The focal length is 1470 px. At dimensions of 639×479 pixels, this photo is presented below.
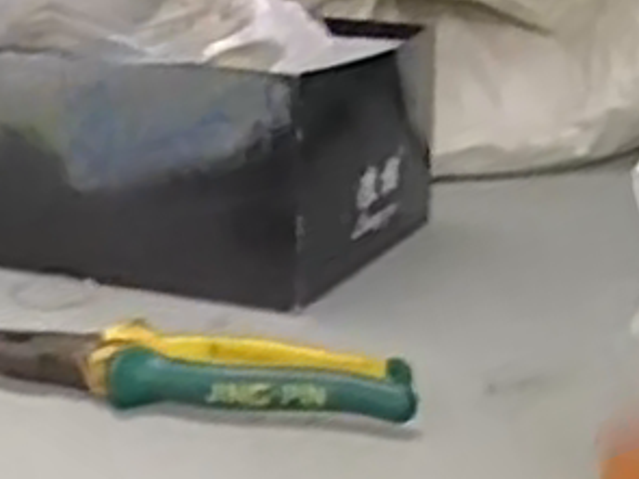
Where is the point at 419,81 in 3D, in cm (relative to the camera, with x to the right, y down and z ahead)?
(5.6, -8.9, 83.1)

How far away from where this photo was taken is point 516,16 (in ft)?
3.13

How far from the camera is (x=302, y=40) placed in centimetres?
74.4

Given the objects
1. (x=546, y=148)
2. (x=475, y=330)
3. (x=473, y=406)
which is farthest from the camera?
(x=546, y=148)

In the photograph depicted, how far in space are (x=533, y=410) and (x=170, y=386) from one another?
14.6cm

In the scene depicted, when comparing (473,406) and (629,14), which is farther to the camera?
(629,14)

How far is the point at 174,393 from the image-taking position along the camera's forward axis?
0.59 metres

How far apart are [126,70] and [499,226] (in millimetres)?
246

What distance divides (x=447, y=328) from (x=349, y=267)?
0.251 feet

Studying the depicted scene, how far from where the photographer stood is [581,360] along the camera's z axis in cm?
62.1

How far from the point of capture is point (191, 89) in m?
0.71

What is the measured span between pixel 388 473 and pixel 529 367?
10.7 centimetres

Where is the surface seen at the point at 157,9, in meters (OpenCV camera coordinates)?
(-0.083, -0.118, 0.766)

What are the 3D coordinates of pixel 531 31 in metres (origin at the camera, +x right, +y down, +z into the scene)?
(0.139, -0.136, 0.965)

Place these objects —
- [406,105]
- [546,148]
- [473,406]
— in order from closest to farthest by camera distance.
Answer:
[473,406] < [406,105] < [546,148]

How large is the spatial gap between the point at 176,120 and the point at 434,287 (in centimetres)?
15.9

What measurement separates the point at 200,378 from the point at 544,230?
29.7cm

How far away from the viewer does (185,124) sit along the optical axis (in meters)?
0.72

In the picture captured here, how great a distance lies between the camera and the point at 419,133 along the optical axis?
0.84 m

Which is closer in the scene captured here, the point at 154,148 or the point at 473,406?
the point at 473,406

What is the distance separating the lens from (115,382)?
23.54 inches

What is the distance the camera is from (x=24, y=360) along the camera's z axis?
616 mm
